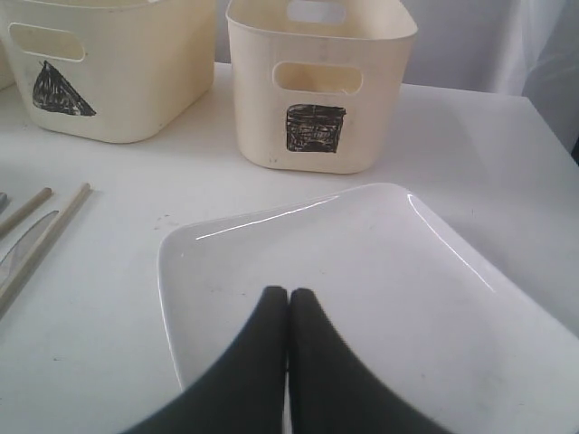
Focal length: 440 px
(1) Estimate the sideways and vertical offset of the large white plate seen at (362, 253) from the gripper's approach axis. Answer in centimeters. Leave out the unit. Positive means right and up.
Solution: 6.5, -10.1
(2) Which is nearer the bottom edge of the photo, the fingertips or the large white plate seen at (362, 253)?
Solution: the fingertips
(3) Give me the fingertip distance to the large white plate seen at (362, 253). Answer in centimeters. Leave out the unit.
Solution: 26.1
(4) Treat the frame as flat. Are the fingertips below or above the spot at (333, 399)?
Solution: above
